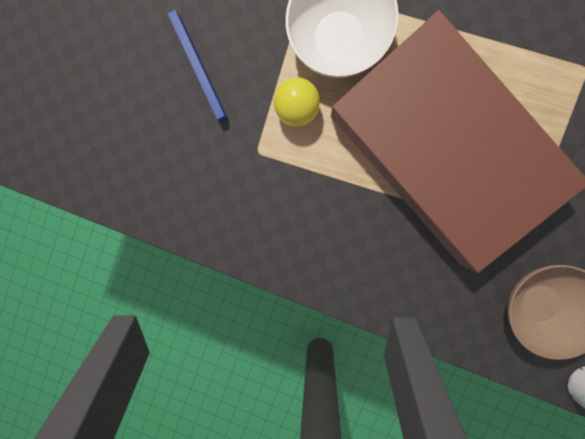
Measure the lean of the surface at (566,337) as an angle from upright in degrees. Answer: 47°
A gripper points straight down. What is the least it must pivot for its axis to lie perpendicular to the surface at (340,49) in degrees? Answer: 0°
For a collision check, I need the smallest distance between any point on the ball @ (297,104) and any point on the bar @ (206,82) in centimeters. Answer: 6.5 cm
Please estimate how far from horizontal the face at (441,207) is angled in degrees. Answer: 0°
